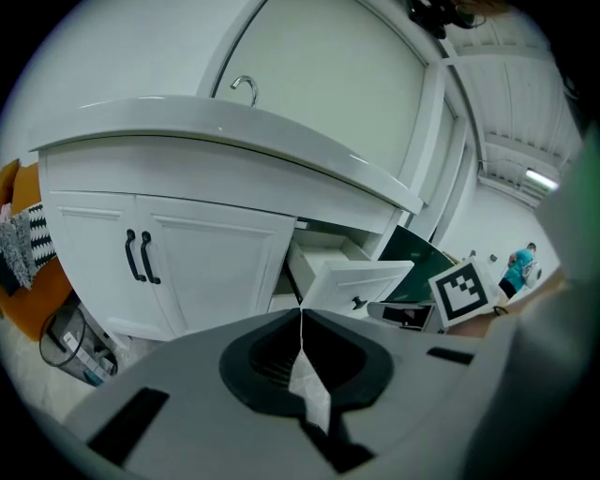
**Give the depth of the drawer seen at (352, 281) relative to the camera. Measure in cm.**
22.2 cm.

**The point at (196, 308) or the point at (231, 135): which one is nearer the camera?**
The point at (231, 135).

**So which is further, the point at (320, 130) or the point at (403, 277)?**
The point at (320, 130).

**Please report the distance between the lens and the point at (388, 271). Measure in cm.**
25.6 cm.

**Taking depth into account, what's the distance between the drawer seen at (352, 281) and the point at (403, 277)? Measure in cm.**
21.3 cm.

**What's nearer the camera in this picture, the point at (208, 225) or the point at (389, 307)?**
The point at (389, 307).

